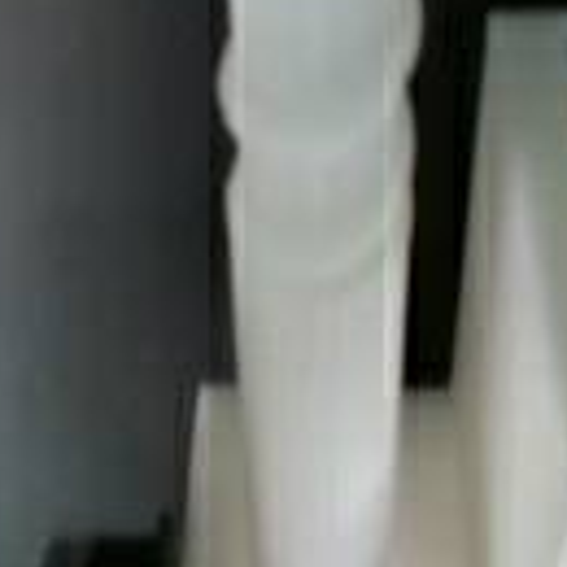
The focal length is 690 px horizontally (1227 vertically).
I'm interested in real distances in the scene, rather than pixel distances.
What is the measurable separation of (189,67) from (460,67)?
2.9 cm

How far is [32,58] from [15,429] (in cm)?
3.9

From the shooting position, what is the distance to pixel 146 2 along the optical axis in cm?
7.2

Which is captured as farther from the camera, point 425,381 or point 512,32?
point 425,381

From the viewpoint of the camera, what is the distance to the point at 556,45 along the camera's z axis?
0.066 m

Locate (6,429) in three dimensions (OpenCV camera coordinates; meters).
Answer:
(-0.041, 0.012, 0.102)

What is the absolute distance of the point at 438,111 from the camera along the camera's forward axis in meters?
0.073

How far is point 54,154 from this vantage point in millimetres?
81

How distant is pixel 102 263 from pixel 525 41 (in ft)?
0.171

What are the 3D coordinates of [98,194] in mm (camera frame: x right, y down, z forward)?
(-22, -6, 83)

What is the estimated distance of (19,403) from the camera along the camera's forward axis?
10.0 centimetres

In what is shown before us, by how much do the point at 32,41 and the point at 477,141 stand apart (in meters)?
0.049

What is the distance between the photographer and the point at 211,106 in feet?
0.249

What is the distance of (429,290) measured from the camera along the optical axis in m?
0.083

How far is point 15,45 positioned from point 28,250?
0.018 m

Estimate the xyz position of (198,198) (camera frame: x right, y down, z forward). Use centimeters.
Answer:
(-1.0, -0.6, 8.1)

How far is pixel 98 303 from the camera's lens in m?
0.090

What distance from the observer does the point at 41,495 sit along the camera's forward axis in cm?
10.8
